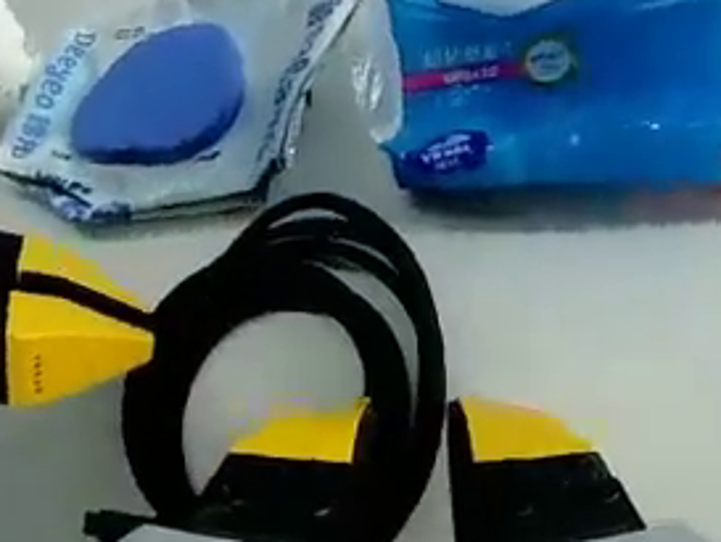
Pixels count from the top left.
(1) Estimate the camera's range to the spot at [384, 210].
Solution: It's 17.9 cm away.
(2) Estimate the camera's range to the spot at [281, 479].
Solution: It's 8.9 cm away.
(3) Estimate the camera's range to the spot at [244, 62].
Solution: It's 23.1 cm away.
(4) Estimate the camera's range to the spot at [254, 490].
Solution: It's 8.6 cm away.
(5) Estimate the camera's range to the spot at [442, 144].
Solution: It's 15.2 cm away.
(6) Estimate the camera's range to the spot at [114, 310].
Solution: It's 17.3 cm away.
